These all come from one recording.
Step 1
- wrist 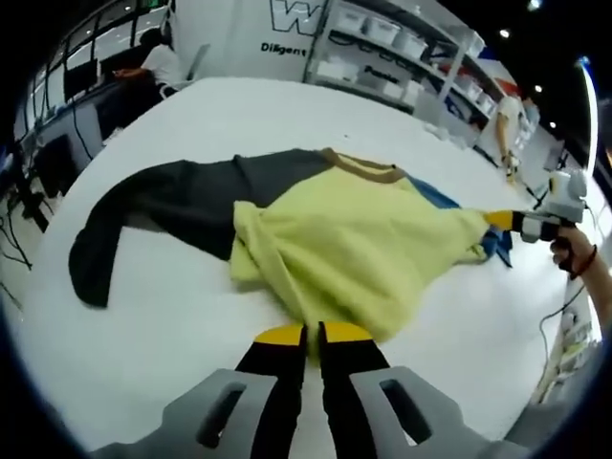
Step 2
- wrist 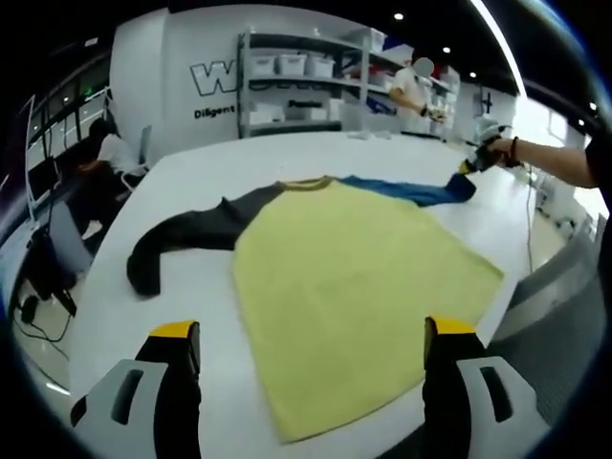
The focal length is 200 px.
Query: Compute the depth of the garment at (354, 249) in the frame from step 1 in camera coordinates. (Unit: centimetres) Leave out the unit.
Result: 14
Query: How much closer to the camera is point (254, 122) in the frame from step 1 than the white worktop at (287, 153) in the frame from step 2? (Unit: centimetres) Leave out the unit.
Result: 37
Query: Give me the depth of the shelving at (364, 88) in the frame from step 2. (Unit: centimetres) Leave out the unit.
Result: 209
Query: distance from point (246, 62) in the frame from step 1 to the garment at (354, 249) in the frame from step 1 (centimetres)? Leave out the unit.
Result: 255
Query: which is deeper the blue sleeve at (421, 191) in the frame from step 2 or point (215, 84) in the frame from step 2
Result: point (215, 84) in the frame from step 2
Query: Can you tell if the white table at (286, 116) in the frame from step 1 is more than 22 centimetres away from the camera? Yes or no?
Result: yes
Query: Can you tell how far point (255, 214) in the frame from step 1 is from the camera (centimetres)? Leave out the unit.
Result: 15
